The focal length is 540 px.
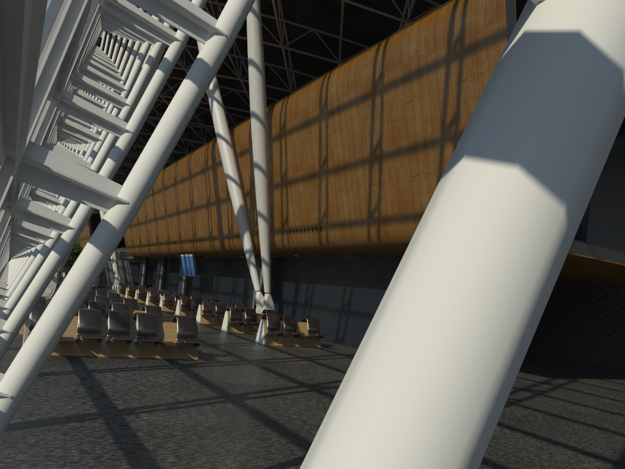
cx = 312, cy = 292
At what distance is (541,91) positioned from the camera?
479mm

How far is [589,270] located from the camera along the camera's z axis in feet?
47.8

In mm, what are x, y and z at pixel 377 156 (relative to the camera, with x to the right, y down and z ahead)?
(1692, -3563, 14010)

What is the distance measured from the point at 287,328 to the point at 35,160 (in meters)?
13.3

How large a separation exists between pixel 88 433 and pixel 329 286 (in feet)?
48.9

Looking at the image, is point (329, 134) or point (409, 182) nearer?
point (409, 182)

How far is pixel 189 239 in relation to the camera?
2944 centimetres

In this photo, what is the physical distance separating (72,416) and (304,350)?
9.59 meters

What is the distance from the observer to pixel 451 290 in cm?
44

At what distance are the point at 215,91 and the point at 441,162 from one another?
12.8 m

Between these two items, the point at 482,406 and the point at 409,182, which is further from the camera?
the point at 409,182

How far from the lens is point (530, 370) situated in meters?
16.2

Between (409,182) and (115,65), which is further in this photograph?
(115,65)

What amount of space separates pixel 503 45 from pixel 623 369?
50.2ft

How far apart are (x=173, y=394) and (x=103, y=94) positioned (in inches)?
176

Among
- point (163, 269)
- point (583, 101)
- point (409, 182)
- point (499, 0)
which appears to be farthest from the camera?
point (163, 269)

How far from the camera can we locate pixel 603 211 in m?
20.5

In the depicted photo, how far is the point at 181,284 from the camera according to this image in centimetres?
3431

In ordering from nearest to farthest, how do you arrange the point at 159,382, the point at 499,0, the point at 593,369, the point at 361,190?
the point at 159,382 < the point at 499,0 < the point at 361,190 < the point at 593,369

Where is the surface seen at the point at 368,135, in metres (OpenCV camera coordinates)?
(1.49, -4.16, 14.19)

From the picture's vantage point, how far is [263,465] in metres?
5.03

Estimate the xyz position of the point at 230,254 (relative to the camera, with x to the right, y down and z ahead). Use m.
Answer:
(-3.92, -1.84, 25.70)

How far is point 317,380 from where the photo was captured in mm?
10193
